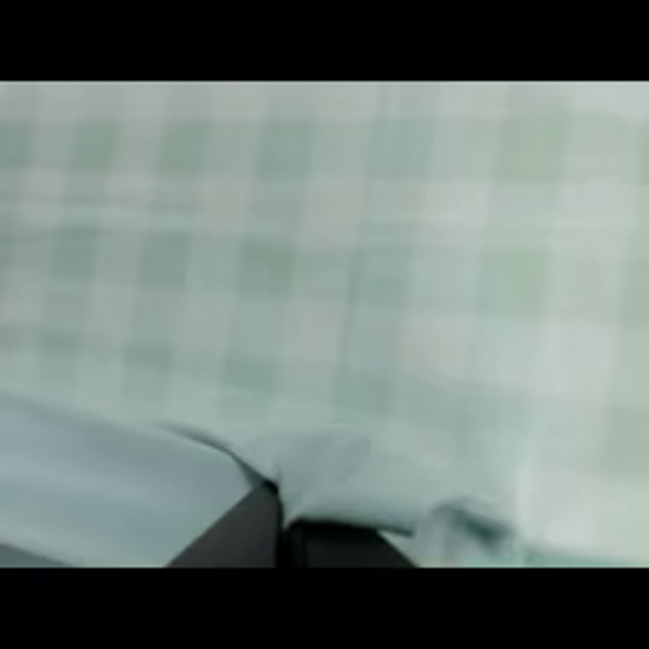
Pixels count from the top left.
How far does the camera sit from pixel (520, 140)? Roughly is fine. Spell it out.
Forty centimetres.
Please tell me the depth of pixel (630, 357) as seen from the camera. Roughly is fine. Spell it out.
Thirty-seven centimetres.
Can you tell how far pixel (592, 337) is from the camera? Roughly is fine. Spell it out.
Thirty-eight centimetres.
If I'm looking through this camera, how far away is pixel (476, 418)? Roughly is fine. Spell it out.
Thirty-nine centimetres.
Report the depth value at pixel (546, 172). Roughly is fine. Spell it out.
Thirty-nine centimetres.
